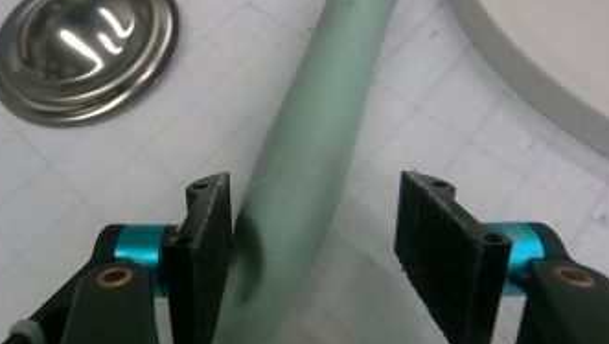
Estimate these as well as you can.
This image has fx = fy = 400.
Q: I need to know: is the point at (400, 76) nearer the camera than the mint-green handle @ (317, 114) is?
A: No.
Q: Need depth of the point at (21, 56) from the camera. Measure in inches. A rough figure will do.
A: 5 inches.
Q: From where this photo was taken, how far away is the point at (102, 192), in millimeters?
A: 122 millimeters.
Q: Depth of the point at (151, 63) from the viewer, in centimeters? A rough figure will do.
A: 14 centimeters.
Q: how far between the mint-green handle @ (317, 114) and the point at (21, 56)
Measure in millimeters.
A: 114 millimeters.
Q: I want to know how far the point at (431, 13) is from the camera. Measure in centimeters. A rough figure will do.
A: 16 centimeters.
